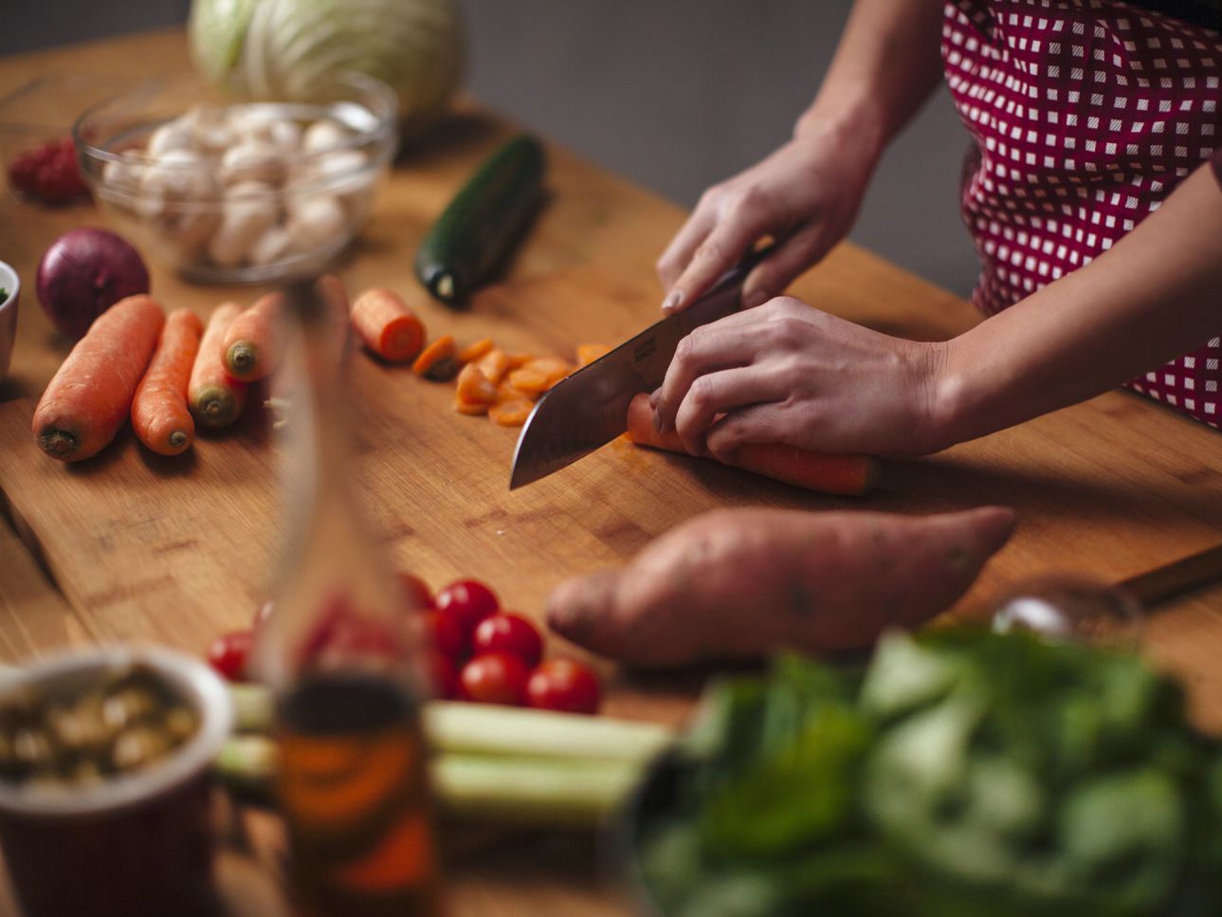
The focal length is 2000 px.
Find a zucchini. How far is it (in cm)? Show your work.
Location: (483, 221)
Edge pixels: (431, 293), (538, 141)
Size in the image = sqrt((538 - 431)**2 + (293 - 141)**2) = 186 px
Physical size ~ 11.6 cm
Distance from the camera = focal length * physical size / size in the image = 2000 * 11.6 / 186 = 124.7 cm
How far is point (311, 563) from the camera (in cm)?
67.8
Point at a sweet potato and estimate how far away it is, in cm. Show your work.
Location: (778, 584)
Edge pixels: (548, 618), (1004, 541)
Size in the image = sqrt((1004 - 548)**2 + (618 - 541)**2) = 462 px
Physical size ~ 19.5 cm
Distance from the camera = focal length * physical size / size in the image = 2000 * 19.5 / 462 = 84.4 cm
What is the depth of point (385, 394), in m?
1.10
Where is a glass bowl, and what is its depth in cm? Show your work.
Location: (239, 174)
Edge pixels: (85, 176), (387, 171)
Size in the image = sqrt((387 - 85)**2 + (176 - 171)**2) = 302 px
Physical size ~ 18.5 cm
Distance from the camera = focal length * physical size / size in the image = 2000 * 18.5 / 302 = 122.5 cm
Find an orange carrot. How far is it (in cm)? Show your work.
Location: (770, 457)
Edge pixels: (628, 423), (878, 479)
Size in the image = sqrt((878 - 628)**2 + (479 - 423)**2) = 256 px
Physical size ~ 12.6 cm
Distance from the camera = focal length * physical size / size in the image = 2000 * 12.6 / 256 = 98.4 cm
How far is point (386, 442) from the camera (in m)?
1.04
